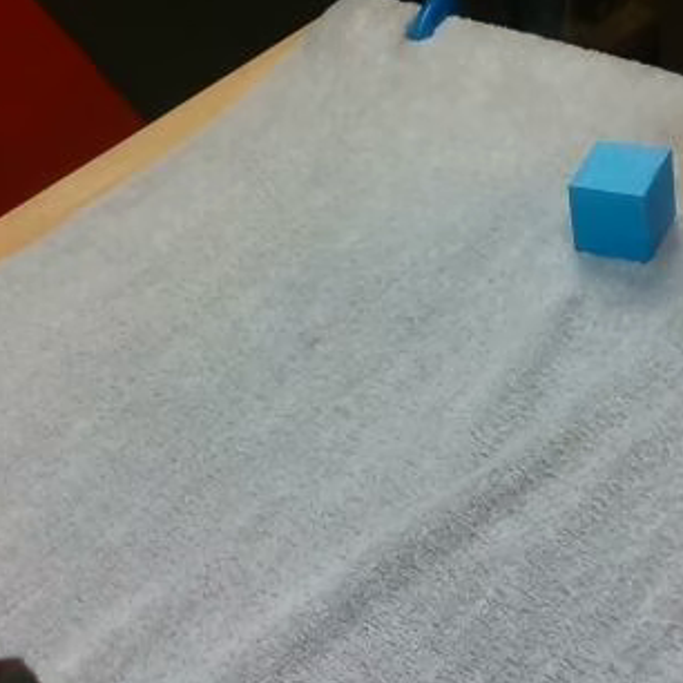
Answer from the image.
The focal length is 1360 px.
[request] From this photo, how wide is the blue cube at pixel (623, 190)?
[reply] Close to 1.9 inches.
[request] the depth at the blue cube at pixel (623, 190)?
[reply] Roughly 24.0 inches.
